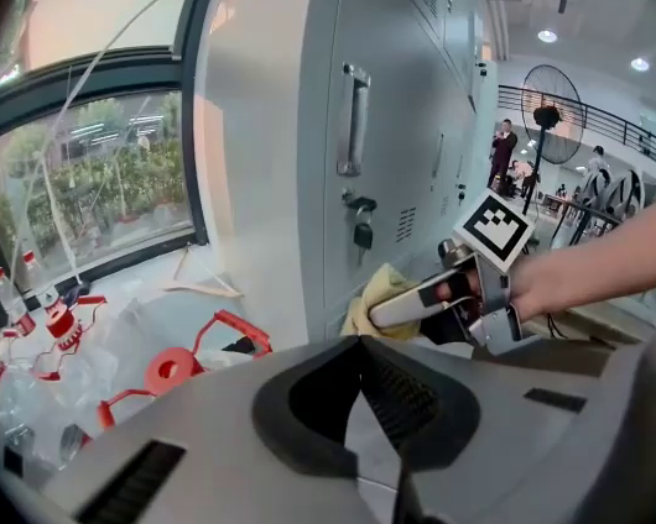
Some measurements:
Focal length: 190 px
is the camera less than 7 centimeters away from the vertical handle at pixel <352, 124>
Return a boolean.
False
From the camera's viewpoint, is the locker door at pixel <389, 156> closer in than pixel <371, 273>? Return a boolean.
True
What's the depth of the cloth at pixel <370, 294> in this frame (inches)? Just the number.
8.0
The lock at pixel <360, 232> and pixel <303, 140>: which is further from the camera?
lock at pixel <360, 232>
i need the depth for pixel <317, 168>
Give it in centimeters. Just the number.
15.5
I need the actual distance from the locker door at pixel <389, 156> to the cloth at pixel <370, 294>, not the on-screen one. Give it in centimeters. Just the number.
18.2
